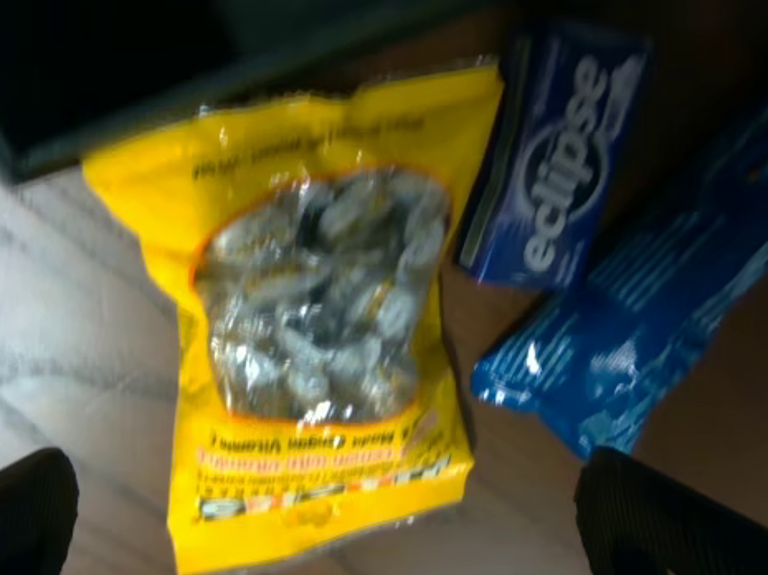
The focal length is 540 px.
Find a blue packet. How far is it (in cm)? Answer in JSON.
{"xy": [575, 63], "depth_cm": 14.8}
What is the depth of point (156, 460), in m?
0.195
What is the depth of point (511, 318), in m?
0.198
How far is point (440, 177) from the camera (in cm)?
14.7
